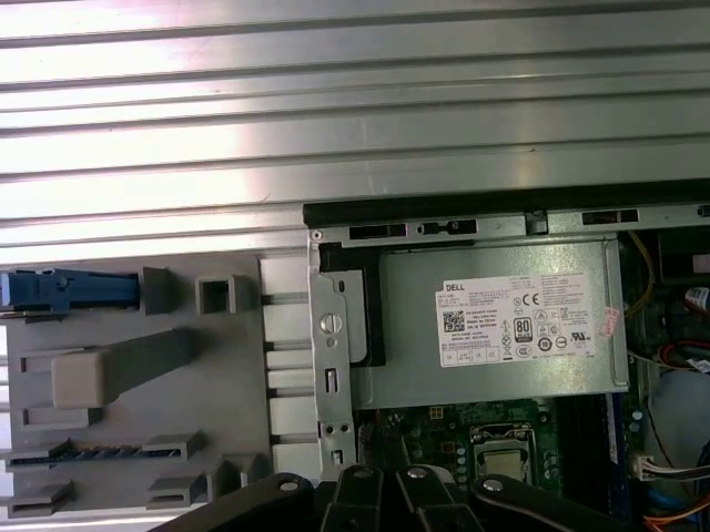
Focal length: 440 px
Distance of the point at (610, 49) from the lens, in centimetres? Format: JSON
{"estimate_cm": 38.0}

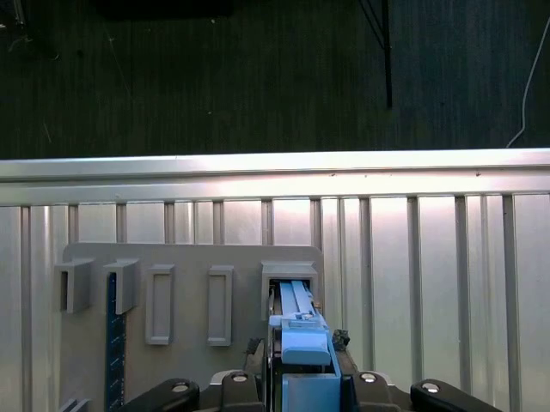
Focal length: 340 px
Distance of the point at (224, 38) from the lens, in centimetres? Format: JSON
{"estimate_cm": 110.9}

